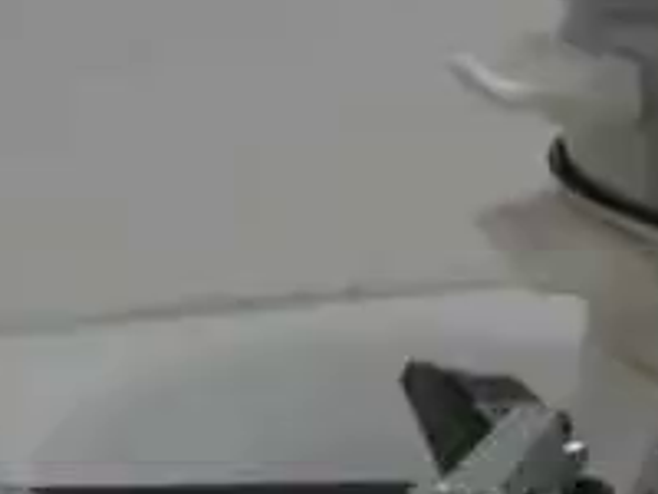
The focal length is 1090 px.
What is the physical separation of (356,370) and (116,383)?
0.461 feet

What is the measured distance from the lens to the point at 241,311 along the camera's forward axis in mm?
746

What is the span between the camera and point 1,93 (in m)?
0.676

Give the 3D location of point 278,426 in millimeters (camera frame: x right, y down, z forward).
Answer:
(-29, 93, 589)

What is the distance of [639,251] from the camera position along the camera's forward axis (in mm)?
372

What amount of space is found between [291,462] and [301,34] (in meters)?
0.279

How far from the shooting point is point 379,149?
0.727m

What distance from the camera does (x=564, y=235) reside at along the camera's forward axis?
0.392 metres

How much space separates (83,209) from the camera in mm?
712

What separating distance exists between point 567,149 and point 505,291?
34.9cm

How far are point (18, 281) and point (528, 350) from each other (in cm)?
32.9

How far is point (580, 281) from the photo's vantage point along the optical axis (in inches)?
15.14

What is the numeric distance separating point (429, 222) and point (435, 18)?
0.448 ft

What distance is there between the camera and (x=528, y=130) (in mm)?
736

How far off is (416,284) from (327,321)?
0.075 meters

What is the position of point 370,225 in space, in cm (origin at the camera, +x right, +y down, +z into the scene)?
(2.4, -1.5, 74.5)

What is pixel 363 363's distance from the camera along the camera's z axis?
663mm

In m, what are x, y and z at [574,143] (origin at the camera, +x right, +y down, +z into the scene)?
(0.085, -0.038, 0.407)
